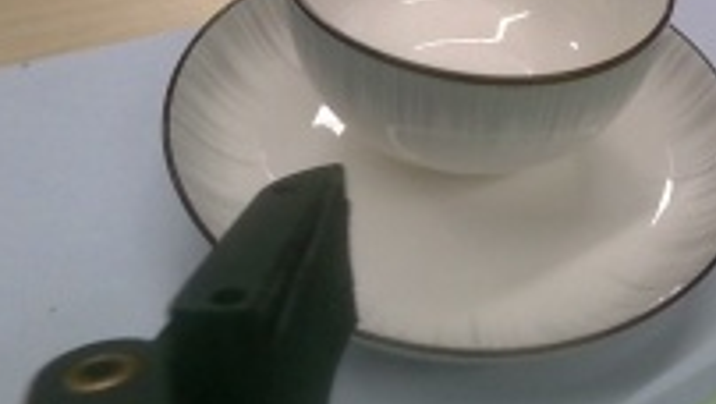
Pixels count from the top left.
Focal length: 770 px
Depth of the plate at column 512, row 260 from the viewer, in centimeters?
22.7
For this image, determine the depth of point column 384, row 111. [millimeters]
195
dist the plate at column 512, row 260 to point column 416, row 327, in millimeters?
37
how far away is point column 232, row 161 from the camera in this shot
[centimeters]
24.4
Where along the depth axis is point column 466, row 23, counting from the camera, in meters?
0.264
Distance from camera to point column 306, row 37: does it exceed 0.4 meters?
No
